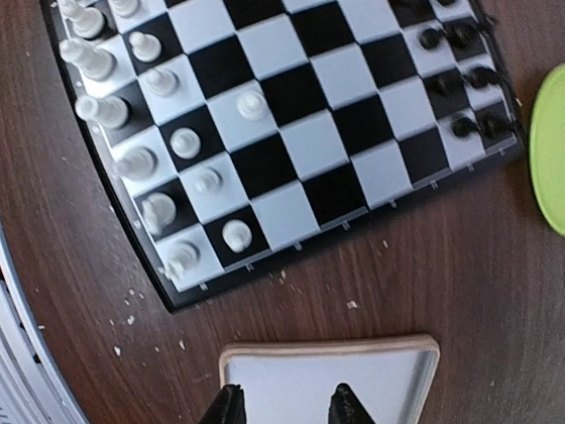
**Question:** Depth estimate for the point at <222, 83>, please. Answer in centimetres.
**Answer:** 18.2 centimetres.

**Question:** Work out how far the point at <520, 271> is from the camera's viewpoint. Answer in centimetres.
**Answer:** 24.8 centimetres.

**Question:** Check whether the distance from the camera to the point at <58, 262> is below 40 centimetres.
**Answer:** Yep.

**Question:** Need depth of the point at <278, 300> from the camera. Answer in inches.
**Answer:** 9.0 inches.

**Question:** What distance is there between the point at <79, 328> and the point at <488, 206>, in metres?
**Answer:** 0.328 metres.

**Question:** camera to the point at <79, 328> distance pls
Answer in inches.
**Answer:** 8.6 inches.

